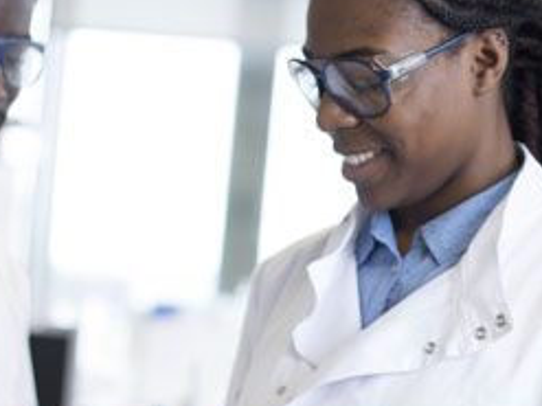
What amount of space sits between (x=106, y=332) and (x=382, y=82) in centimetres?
360

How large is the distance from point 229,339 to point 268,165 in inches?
89.8

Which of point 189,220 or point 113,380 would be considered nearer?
point 113,380

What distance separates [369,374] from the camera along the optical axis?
1.13 meters

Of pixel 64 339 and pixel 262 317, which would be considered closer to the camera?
pixel 262 317

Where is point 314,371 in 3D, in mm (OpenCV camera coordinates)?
(39, 151, 1182)

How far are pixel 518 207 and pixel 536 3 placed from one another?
0.60 feet

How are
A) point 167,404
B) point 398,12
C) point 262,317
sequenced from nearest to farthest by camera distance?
point 398,12 → point 262,317 → point 167,404

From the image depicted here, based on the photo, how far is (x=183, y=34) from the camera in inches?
277

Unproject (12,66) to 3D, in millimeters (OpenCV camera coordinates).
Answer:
(-257, -136, 1364)

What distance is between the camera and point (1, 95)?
54.0 inches

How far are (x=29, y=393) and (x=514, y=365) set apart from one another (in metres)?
0.73

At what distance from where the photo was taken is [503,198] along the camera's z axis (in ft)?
3.92

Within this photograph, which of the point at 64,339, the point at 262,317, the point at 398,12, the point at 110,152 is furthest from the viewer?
the point at 110,152

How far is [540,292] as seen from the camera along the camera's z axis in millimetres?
1114

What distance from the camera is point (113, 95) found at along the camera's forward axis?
20.5ft

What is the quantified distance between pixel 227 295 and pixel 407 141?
5.23 meters

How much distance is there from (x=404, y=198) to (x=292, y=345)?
181mm

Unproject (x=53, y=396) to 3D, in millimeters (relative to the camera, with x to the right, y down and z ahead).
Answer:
(-420, 376, 2628)

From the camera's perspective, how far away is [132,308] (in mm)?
5183

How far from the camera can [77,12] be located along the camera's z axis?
21.3 feet

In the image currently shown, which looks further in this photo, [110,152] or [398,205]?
[110,152]

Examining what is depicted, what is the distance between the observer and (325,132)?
116 cm
